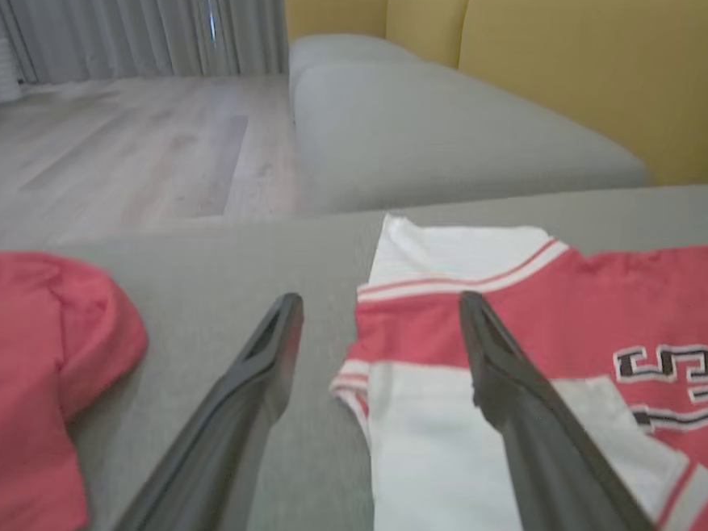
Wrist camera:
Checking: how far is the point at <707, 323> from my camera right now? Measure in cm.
Approximately 22.6cm.
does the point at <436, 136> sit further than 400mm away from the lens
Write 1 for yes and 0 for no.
1
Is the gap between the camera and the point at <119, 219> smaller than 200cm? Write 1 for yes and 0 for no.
1
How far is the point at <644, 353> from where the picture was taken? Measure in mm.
It's roughly 207mm from the lens.
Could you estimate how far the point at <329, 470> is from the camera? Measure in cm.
Somewhere near 17.2cm.
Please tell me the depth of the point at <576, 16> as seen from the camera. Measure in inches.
Around 33.1in.
